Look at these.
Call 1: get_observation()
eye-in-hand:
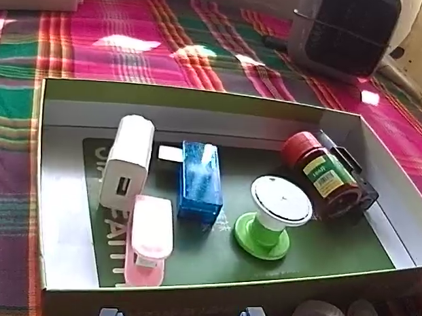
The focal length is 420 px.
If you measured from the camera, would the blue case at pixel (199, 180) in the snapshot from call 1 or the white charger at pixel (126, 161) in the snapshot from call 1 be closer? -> the white charger
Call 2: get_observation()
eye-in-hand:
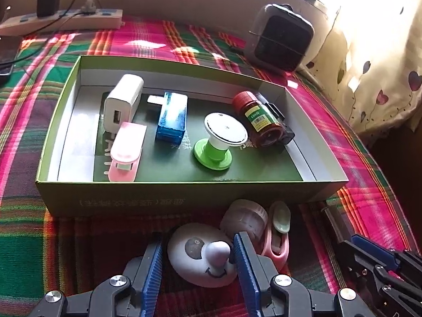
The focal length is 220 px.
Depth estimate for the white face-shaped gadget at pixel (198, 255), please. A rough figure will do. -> ~12 cm
